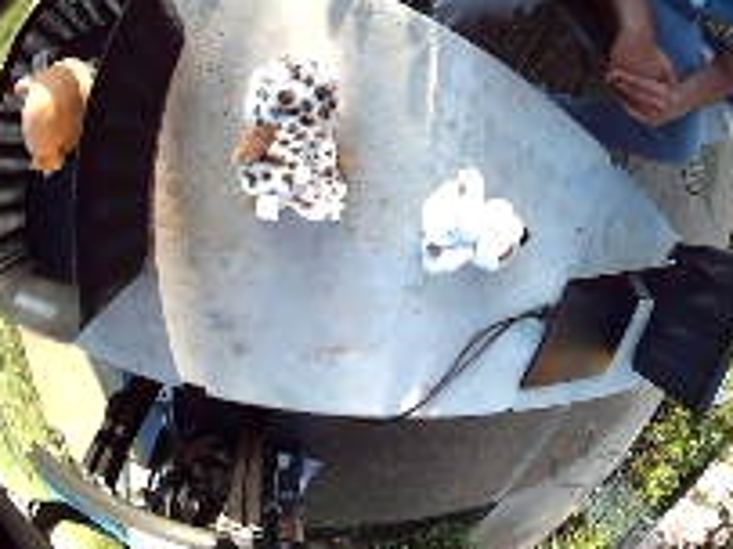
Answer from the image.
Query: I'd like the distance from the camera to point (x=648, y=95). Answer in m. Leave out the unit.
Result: 0.223
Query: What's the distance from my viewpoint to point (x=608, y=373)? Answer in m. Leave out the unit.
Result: 0.576
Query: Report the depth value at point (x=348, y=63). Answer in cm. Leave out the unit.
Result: 26.7
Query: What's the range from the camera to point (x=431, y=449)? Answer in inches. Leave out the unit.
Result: 48.8
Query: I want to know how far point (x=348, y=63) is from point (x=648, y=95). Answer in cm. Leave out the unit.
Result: 47.3
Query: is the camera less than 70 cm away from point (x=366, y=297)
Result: Yes
